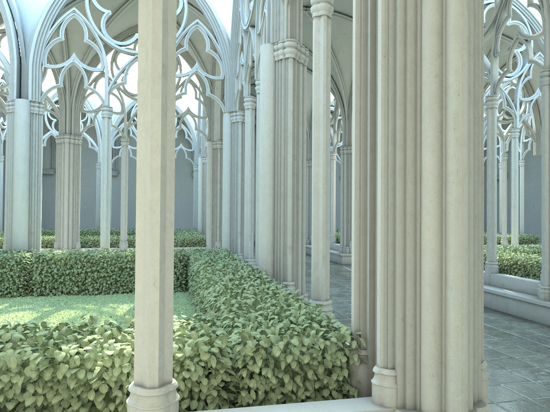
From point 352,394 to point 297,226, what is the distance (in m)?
3.56

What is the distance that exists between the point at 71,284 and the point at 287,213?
17.6 feet

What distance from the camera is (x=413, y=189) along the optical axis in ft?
9.16

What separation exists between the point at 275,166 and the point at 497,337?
393 cm

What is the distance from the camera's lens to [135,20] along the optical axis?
14.7 meters

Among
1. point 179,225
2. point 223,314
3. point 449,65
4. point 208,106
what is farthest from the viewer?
point 179,225

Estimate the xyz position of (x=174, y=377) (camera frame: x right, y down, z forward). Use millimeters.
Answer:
(-618, 1059, 2939)

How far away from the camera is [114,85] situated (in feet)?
34.6

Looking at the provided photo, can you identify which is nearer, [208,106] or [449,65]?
[449,65]

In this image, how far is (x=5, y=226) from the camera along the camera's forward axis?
33.1 feet

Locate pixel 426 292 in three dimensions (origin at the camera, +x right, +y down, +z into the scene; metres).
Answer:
(0.86, 0.49, 2.72)

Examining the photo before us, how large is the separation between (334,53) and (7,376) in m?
14.6

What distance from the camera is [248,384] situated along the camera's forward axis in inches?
118

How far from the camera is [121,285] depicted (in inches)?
382

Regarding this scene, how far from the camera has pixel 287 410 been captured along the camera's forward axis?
274 cm

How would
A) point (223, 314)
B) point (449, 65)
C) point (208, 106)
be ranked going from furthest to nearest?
point (208, 106) → point (223, 314) → point (449, 65)

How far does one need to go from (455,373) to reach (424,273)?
568 mm

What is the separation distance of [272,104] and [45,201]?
23.4 m

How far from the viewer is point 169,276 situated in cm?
257

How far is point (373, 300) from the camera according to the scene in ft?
10.5

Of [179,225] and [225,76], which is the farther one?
[179,225]

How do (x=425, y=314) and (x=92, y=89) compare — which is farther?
(x=92, y=89)

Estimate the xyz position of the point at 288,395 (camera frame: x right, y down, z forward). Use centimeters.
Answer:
(9, 125, 315)
